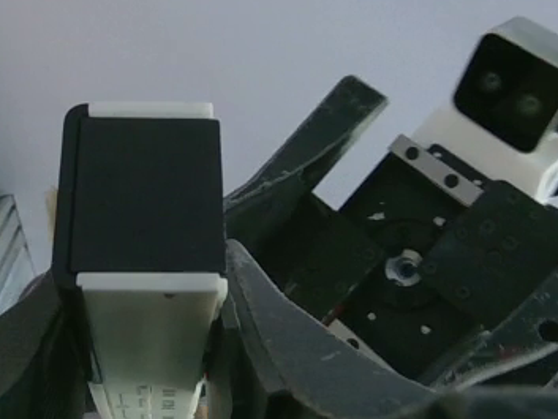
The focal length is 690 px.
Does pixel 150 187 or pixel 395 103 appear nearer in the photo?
pixel 150 187

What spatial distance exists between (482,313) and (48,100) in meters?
0.648

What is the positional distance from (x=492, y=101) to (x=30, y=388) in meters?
0.252

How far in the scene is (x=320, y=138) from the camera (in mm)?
288

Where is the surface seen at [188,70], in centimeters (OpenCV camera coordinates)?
(-10.8, -16.5, 79.9)

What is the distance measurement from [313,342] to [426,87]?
2.604 ft

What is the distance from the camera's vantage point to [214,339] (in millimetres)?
116

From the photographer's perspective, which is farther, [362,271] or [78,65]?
[78,65]

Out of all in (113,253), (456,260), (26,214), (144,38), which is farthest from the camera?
(26,214)

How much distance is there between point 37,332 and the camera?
90 mm

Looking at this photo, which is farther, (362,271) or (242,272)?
(362,271)

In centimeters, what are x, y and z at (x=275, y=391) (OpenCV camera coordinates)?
(-0.1, 2.0, 7.7)

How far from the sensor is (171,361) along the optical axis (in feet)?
0.373

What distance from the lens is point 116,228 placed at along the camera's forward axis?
0.089 meters

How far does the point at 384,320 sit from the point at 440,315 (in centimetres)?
2.1

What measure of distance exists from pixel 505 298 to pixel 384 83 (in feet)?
1.979

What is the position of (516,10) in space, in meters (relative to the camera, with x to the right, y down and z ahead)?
(0.267, -0.230, 0.828)

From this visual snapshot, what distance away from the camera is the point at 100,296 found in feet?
0.286

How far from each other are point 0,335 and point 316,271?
211 millimetres

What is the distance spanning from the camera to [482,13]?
2.700 feet

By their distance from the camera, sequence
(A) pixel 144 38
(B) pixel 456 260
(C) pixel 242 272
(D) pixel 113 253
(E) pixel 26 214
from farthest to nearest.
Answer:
1. (E) pixel 26 214
2. (A) pixel 144 38
3. (B) pixel 456 260
4. (C) pixel 242 272
5. (D) pixel 113 253

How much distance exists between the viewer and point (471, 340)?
0.889ft

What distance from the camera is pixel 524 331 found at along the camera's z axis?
0.244m
